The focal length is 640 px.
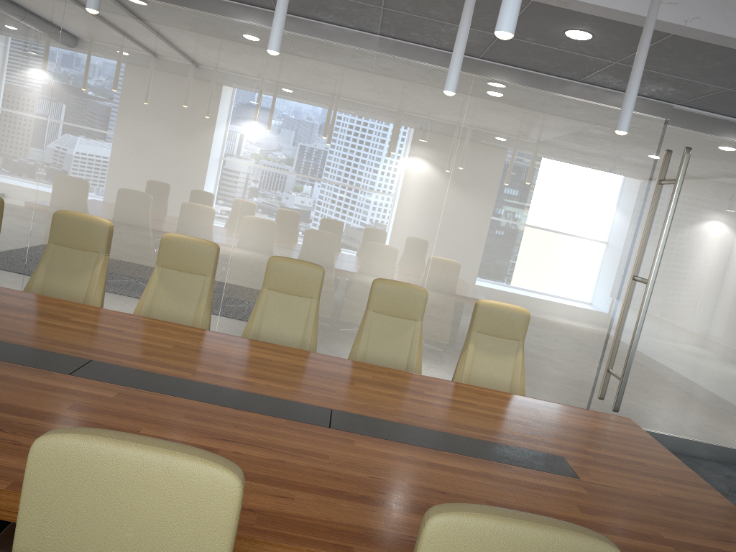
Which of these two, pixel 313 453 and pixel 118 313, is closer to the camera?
pixel 313 453

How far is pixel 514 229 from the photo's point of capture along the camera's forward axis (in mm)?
6475

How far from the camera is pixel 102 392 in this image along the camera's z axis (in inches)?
110

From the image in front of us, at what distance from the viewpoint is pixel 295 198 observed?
6.40 m

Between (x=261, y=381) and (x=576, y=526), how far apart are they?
230 cm

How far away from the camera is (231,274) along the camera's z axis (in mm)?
6487

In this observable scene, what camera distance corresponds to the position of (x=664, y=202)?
256 inches

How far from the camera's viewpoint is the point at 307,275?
15.5 ft

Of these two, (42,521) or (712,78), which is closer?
(42,521)

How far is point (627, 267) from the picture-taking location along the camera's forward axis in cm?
655

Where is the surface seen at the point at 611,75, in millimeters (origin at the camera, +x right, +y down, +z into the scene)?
(2208, -1817, 5785)

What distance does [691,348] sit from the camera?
22.0ft

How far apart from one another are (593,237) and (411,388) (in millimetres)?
3474

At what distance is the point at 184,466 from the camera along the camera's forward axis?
1.27m

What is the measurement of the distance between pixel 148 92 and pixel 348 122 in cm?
197

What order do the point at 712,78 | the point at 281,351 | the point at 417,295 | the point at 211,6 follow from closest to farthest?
1. the point at 281,351
2. the point at 417,295
3. the point at 712,78
4. the point at 211,6

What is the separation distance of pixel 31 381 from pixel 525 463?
2280mm

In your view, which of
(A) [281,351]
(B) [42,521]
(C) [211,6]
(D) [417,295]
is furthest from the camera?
(C) [211,6]

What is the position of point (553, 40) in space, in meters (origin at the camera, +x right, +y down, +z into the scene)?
(1.49, -1.89, 5.11)

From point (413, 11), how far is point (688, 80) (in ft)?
7.91

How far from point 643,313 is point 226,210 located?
4324 millimetres

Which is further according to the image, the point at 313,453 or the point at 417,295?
the point at 417,295

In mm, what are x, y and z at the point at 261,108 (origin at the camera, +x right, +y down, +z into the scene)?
(-1044, -1645, 6275)
